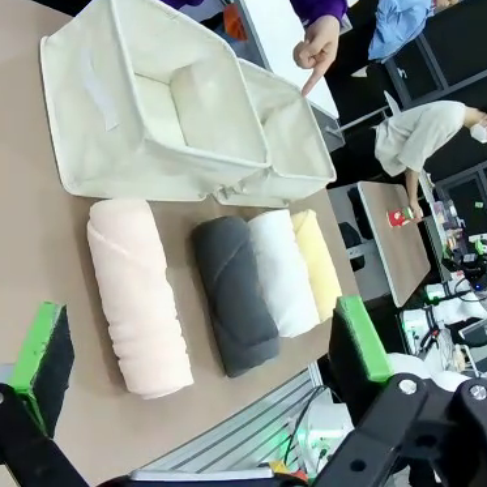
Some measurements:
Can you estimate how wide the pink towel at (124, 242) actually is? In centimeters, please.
Approx. 7.3 cm
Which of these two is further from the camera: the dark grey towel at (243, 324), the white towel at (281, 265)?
The white towel
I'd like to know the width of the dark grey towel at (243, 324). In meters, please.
Approx. 0.069 m
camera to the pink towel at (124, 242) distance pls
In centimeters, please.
Approx. 48.9 cm
